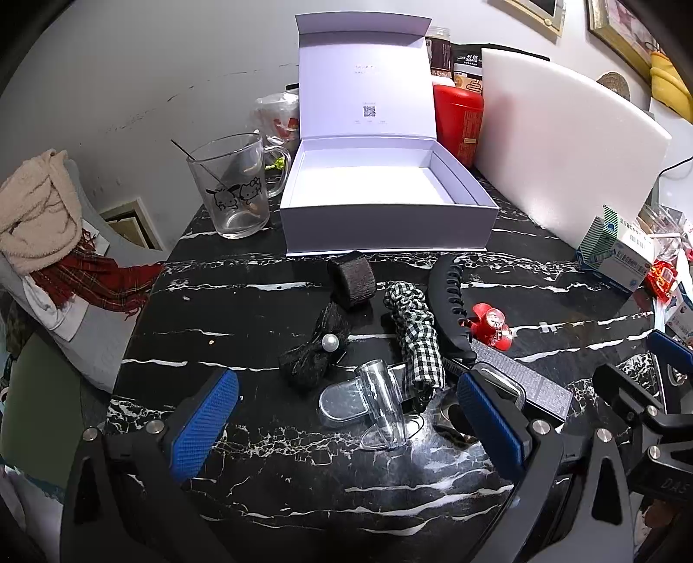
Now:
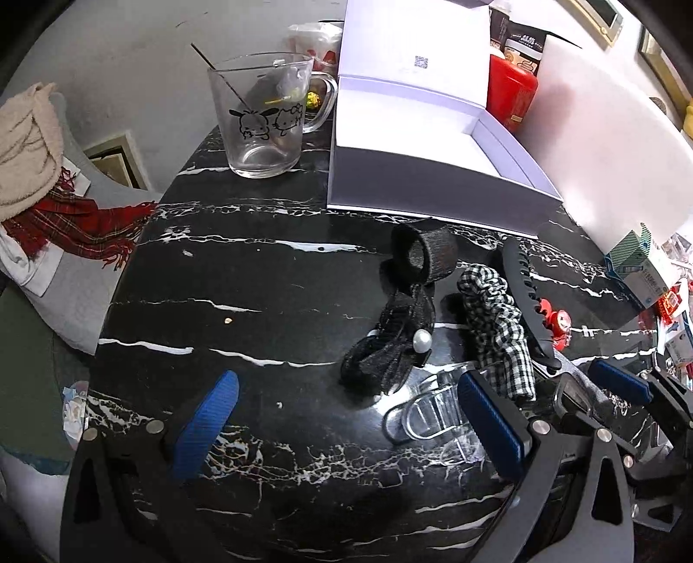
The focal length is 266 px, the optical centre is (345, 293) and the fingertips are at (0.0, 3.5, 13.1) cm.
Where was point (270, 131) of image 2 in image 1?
[237, 202]
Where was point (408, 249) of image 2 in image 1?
[341, 280]
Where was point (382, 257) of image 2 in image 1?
[327, 289]
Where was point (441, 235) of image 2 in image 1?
[358, 263]
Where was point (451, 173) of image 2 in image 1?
[385, 210]
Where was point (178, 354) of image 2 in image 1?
[177, 366]
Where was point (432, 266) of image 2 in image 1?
[351, 290]
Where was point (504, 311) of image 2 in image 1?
[411, 315]
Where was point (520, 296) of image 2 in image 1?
[441, 302]
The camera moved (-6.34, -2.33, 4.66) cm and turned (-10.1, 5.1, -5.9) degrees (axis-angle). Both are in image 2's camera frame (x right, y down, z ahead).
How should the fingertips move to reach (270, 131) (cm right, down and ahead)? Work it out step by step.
Match in image 1: (237, 202)
Lens distortion: large, but it mostly cancels out here
Corrected for the turn = (237, 202) rotated by (10.1, -5.1, 5.9) degrees = (211, 126)
Parallax in x = 211 - 270 = -59 px
Pixels from centre = 211 - 345 = -134 px
Depth = (focal length × move right - pixels from centre × move ahead) / parallax = (266 × (-6.34) - (-134) × 4.66) / (-59) = (-1686.44 - (-624.44)) / (-59) = -1062 / (-59) = 18.0 cm
Right of the camera ≈ -6.1 cm
Down from the camera ≈ -13.1 cm
From the fingertips = (right, down, depth) - fingertips = (-6.1, -13.1, 18.0) - (0.0, 3.5, 13.1) = (-6.1, -16.6, 4.9) cm
Would the fingertips close on that exact spot? no
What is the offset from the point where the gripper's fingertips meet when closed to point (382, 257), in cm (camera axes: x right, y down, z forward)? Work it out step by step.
Match in image 1: (327, 289)
Lens distortion: small
Corrected for the turn = (327, 289) rotated by (10.1, -5.1, 5.9) degrees = (305, 238)
Parallax in x = 305 - 382 = -77 px
Pixels from centre = 305 - 345 = -40 px
Depth = (focal length × move right - pixels from centre × move ahead) / parallax = (266 × (-6.34) - (-40) × 4.66) / (-77) = (-1686.44 - (-186.4)) / (-77) = -1500.04 / (-77) = 19.5 cm
Right of the camera = (x - centre x) × depth / focal length = (382 - 345) × 19.5 / 266 = 2.7 cm
Down from the camera = (y - centre y) × depth / focal length = (257 - 293) × 19.5 / 266 = -2.6 cm
From the fingertips = (right, down, depth) - fingertips = (2.7, -2.6, 19.5) - (0.0, 3.5, 13.1) = (2.7, -6.1, 6.4) cm
Would the fingertips close on that exact spot? no
